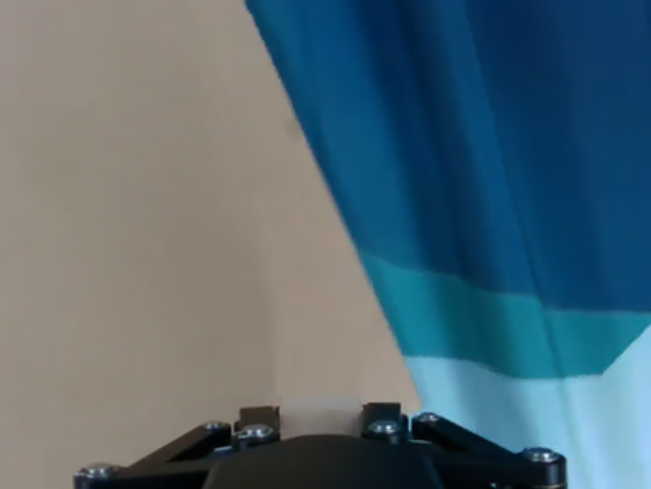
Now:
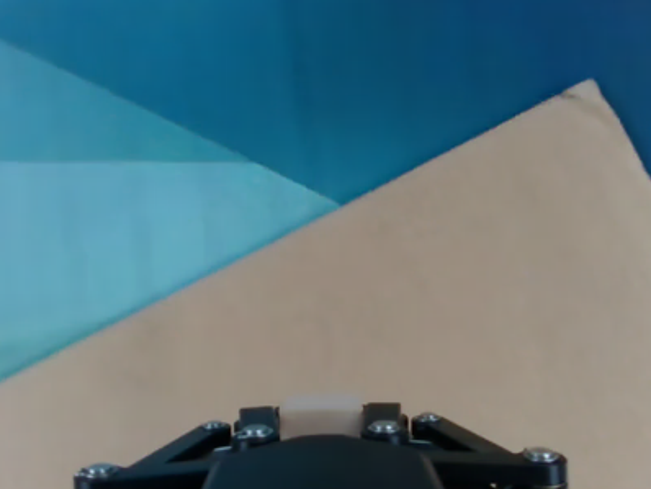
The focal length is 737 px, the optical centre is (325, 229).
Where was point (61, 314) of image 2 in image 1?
out of view
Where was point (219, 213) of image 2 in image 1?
out of view
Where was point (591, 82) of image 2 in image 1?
out of view
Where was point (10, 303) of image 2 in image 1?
out of view
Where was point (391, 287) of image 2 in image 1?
out of view
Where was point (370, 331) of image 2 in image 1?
out of view
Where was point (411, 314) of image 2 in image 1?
out of view
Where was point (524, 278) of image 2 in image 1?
[110, 93]
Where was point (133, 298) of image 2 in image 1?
out of view
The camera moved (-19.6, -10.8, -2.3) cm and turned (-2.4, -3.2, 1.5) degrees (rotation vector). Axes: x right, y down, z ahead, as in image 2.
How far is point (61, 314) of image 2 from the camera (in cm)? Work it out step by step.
Same point in image 1: out of view, so can't triangulate
Estimated depth ≈ 42.0 cm
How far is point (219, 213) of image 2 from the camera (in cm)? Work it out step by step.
Same point in image 1: out of view, so can't triangulate
Estimated depth ≈ 41.7 cm
